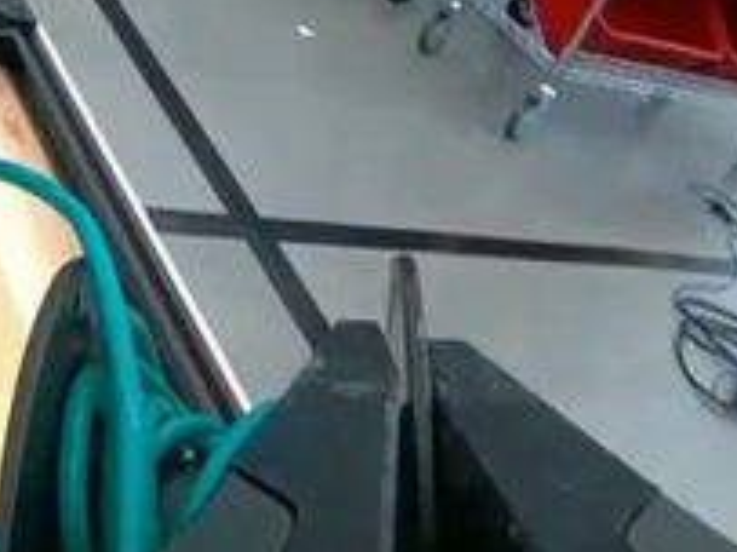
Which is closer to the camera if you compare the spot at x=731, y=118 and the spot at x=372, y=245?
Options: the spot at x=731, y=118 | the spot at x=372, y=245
the spot at x=372, y=245
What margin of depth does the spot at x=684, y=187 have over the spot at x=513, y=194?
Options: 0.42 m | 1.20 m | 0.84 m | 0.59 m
0.59 m
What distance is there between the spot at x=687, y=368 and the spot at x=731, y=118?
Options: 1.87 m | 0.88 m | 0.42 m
1.87 m
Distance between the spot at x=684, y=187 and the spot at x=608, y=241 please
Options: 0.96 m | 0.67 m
0.67 m
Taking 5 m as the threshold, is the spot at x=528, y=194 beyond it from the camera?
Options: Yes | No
No
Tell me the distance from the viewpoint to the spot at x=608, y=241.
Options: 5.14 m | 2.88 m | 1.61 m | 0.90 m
2.88 m
